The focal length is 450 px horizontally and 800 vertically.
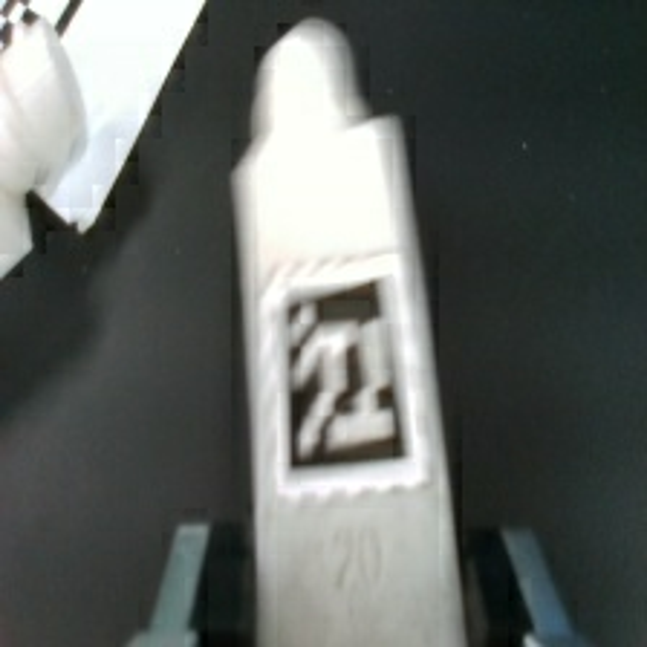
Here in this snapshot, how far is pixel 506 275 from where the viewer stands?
0.11m

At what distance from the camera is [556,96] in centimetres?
12.7

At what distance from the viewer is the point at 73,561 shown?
0.11 metres

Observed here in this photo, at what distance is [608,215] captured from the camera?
114mm

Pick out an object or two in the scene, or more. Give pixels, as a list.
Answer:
- short white blocky leg [333,348]

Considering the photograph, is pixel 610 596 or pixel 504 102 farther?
pixel 504 102

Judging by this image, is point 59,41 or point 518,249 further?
point 59,41

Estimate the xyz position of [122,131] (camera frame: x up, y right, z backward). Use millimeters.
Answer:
(35, -68, -152)

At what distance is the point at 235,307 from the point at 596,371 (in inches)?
3.52

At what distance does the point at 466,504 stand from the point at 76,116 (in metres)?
0.13

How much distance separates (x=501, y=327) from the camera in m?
0.11

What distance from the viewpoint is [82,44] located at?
0.17 metres

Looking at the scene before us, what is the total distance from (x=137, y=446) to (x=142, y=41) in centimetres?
8.7

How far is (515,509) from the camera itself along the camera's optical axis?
0.323 ft

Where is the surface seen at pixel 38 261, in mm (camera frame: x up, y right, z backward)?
(10, -90, -143)

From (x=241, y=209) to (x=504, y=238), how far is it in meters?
0.07

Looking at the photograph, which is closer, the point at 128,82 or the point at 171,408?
the point at 171,408

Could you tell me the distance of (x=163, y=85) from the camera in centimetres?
15.5
